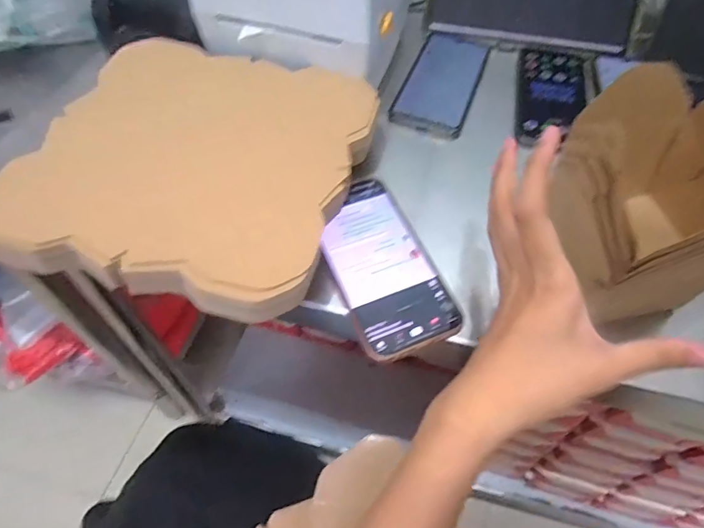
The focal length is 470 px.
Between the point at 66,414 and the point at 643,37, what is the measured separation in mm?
1249

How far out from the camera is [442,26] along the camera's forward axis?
57.7 cm

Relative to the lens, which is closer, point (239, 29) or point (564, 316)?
point (564, 316)

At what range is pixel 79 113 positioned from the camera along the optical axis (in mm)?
414

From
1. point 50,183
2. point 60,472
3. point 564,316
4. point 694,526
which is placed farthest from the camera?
point 60,472

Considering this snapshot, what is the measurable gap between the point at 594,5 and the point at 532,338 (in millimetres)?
516

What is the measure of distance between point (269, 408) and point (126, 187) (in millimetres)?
701

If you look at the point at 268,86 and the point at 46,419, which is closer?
the point at 268,86

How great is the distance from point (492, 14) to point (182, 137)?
416mm

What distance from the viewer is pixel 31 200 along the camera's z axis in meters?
0.353

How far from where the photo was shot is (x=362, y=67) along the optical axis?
43.6cm

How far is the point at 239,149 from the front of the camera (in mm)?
429

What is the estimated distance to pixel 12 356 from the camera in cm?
97.6

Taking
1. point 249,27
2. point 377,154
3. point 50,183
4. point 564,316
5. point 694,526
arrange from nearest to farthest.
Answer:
point 564,316 < point 50,183 < point 249,27 < point 377,154 < point 694,526

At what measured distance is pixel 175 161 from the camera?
41.3 centimetres

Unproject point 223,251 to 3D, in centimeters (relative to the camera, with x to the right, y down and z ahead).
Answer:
(-9.3, -0.9, 35.5)

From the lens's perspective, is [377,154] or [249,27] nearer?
[249,27]

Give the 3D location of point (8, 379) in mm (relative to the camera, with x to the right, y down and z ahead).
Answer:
(-686, 232, 1011)

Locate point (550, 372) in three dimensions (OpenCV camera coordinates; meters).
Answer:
(0.106, 0.058, 0.243)

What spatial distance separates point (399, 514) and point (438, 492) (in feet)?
0.081

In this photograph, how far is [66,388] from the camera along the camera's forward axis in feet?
3.512

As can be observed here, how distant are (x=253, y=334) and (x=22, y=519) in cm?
59.1

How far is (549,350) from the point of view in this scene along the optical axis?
0.798ft
